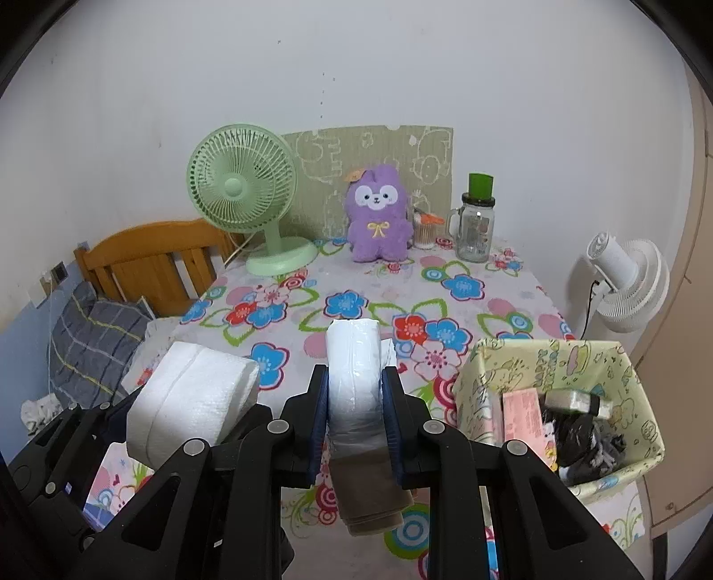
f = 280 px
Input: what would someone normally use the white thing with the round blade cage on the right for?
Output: it's normally used to blow air and keep people cool.
Input: Between the yellow fabric bin at (553, 357) and the surface at (348, 93), what's the distance?
Output: 0.634 m.
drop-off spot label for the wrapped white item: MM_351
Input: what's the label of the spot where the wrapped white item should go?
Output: the wrapped white item should go to the spot labeled MM_351.
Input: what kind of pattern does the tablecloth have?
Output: colorful flowers and circles
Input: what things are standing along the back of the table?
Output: green fan, purple plush, small container, glass jar
